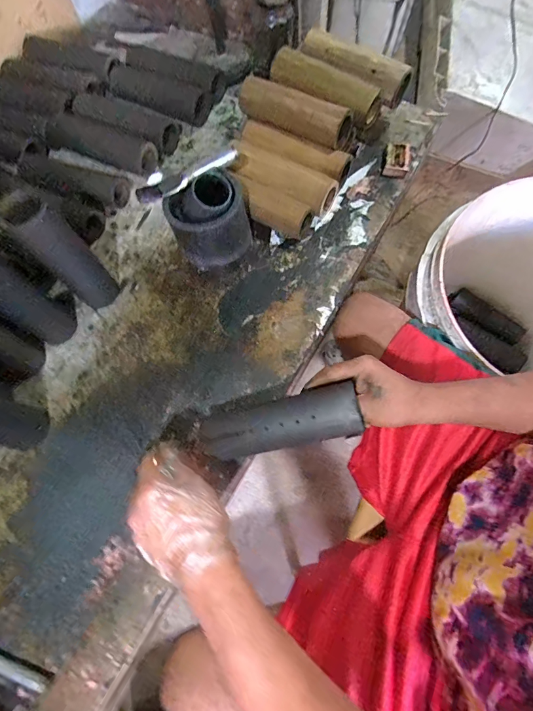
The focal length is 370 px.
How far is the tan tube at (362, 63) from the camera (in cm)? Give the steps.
Edges: (304, 38), (406, 89)
True size: about 17.3 cm
Apparent size = sqrt((406 - 304)^2 + (89 - 38)^2) = 114 px
Depth = focal length * true size / apparent size = 370 * 17.3 / 114 = 56.1 cm
